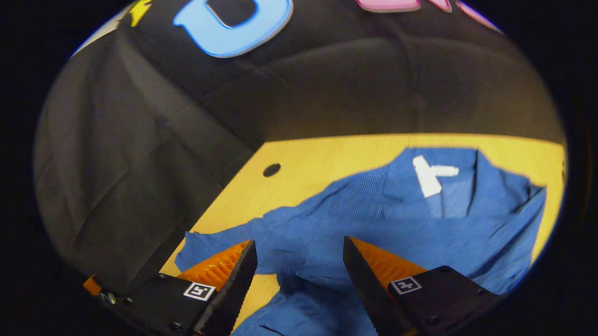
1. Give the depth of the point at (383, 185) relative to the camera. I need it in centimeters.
27.3cm
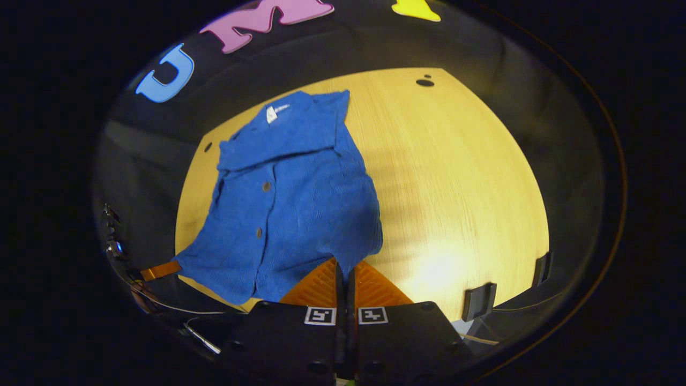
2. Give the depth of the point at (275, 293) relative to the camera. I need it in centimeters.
23.0cm
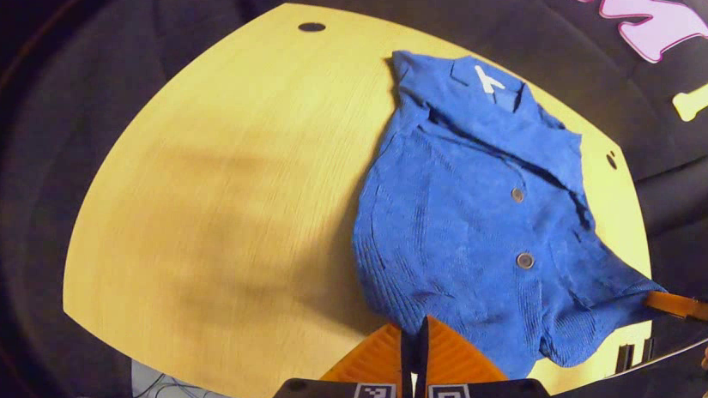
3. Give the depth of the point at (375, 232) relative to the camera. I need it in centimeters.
24.7cm
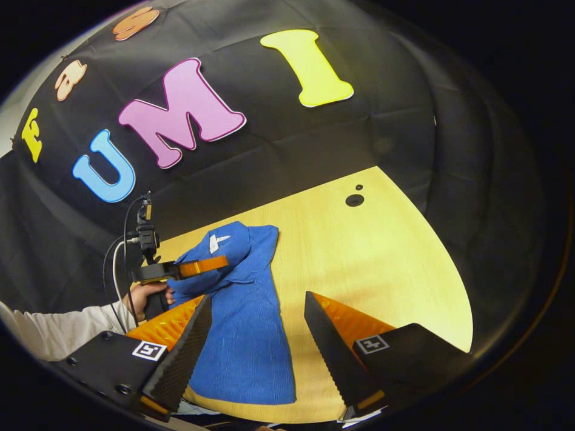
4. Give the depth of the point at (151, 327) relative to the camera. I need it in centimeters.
7.5cm
